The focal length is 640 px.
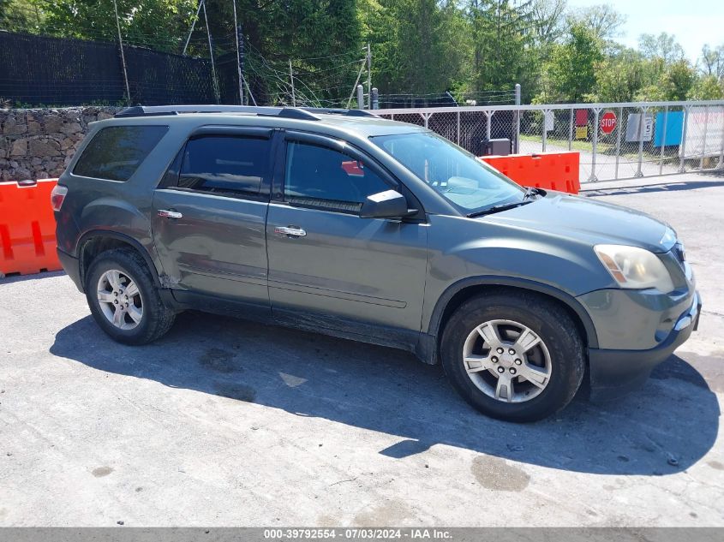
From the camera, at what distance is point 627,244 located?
382 centimetres

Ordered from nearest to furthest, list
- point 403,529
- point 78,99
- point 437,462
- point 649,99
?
point 403,529, point 437,462, point 78,99, point 649,99

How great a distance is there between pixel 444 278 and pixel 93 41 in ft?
44.6

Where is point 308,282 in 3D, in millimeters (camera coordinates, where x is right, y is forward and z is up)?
(-378, 4492, -78)

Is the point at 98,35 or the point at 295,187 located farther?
the point at 98,35

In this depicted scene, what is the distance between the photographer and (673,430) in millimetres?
3889

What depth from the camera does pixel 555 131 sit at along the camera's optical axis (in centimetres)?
1925

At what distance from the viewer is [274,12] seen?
24062mm

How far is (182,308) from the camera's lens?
5199 millimetres

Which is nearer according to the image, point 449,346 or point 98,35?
point 449,346

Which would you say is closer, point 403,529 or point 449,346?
point 403,529

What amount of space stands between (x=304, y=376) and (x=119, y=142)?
257 cm

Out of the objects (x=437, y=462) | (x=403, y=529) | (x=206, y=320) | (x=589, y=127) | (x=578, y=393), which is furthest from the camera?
(x=589, y=127)

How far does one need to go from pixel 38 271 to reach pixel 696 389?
7.19 m

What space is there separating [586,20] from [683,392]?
245 ft

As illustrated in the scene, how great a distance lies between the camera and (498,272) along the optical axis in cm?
383

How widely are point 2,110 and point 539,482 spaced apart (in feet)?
44.3

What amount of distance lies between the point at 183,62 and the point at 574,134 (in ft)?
37.3

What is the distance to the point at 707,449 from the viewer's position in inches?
144

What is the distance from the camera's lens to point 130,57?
50.4 ft

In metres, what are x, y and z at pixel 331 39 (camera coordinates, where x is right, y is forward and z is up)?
(-1.21, 25.11, 9.06)

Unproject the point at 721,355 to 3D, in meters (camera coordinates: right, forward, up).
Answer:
(2.79, 4.98, -0.66)

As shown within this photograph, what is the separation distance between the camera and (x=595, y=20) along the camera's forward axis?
233 ft
